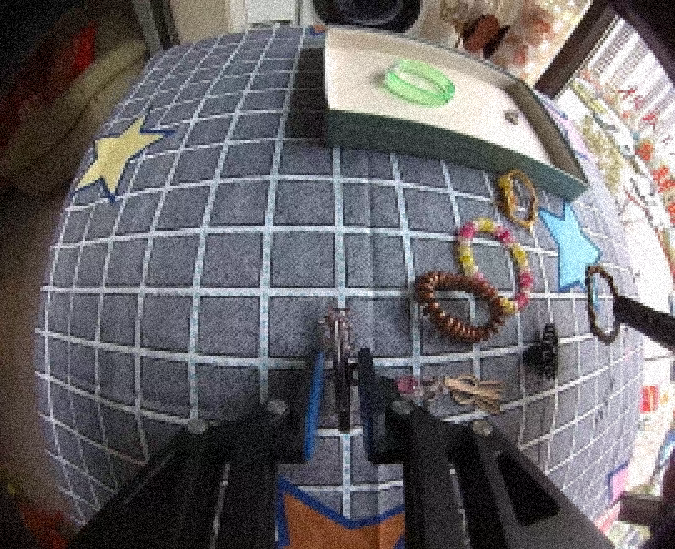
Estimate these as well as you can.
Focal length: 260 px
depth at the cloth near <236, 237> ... 14.8 cm.
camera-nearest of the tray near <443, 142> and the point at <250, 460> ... The point at <250, 460>.
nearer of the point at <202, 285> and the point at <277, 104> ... The point at <202, 285>.
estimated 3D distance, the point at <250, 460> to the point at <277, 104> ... 24.2 cm.
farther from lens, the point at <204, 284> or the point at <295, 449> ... The point at <204, 284>.
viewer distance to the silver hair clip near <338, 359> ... 12.4 cm.
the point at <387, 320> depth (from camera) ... 14.6 cm.
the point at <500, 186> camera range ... 18.1 cm.
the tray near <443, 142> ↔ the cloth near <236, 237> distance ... 15.9 cm.
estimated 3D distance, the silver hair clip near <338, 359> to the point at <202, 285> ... 8.9 cm.
